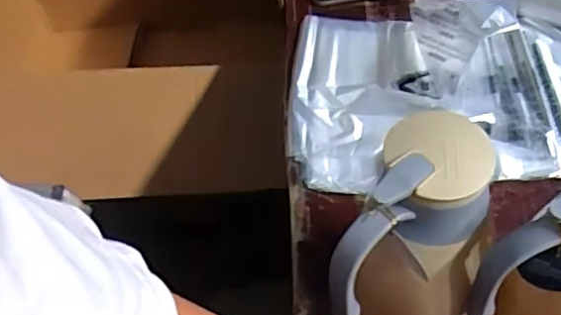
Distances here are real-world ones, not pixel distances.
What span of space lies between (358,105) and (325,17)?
203mm

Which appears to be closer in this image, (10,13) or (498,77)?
(498,77)

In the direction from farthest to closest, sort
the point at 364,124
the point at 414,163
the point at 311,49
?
the point at 311,49 > the point at 364,124 > the point at 414,163

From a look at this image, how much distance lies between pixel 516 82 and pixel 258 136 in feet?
1.625

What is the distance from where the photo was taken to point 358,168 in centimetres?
76.4

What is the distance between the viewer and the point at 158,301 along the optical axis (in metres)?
0.345

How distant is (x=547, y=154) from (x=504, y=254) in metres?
0.347

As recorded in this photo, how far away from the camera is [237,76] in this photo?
1.125m

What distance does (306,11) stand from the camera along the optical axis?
0.991m

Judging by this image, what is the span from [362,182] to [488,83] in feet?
0.822

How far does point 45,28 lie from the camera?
1777 millimetres

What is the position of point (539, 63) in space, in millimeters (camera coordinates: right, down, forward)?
(376, -136, 830)

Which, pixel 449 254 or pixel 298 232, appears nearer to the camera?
pixel 449 254

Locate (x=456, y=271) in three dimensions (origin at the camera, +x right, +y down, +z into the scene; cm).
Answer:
(15.0, 9.8, 50.3)

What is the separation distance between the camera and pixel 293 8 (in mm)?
1027

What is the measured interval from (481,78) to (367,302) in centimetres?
41.6

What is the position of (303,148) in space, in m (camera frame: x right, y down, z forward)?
(0.031, -0.012, 0.774)

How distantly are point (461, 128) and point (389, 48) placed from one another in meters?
0.466

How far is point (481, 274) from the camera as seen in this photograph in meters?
0.481

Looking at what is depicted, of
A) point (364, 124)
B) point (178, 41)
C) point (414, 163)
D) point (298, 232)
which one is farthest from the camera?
point (178, 41)

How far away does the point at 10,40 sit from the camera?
1.818 m

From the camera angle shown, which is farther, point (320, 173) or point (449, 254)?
point (320, 173)

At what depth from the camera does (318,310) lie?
655 mm
